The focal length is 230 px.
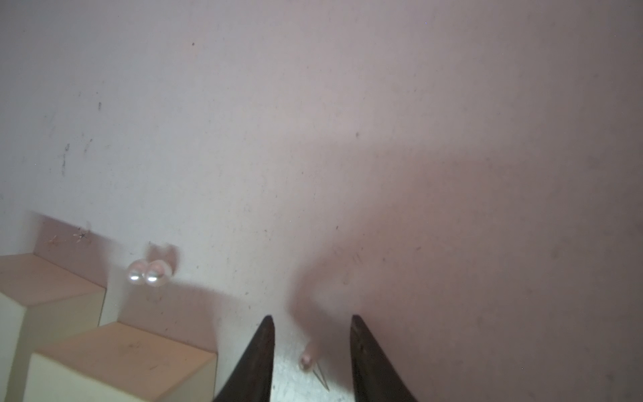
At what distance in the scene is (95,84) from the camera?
0.559 feet

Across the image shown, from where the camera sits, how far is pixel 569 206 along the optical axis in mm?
80

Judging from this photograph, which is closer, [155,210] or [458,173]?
[458,173]

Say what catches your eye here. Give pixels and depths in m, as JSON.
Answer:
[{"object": "table", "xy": [418, 138], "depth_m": 0.098}]

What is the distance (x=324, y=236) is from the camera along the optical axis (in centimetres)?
10.5

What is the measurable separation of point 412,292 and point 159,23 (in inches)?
8.66

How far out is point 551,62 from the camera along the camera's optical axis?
0.087m

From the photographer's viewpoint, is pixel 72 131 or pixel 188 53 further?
pixel 72 131

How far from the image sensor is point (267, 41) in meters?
0.128

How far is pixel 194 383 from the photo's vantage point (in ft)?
0.336

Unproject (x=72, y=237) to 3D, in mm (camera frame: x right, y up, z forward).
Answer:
(-166, -24, 157)

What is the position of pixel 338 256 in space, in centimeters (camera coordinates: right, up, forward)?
(1.2, -2.4, 10.2)

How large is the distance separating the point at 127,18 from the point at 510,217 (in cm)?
26.4

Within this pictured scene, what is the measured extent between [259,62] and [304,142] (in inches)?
2.14

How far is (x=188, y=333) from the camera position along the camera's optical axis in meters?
0.121

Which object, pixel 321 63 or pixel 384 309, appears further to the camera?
pixel 321 63

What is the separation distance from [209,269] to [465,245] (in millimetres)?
121

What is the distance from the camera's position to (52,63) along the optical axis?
0.631 ft
